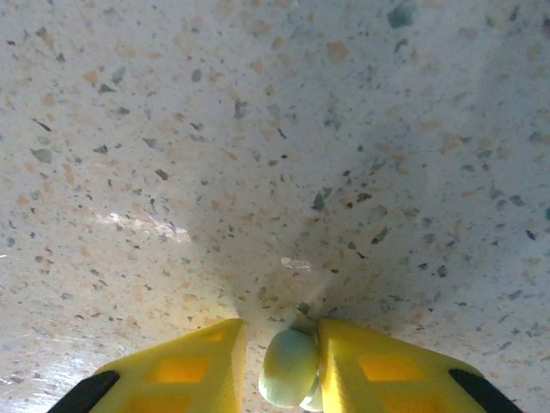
true distance point (521, 353) to point (308, 188) = 7.4 centimetres
range point (19, 128) to point (314, 246) = 7.0 centimetres
depth reading for point (339, 345) = 7.2 centimetres
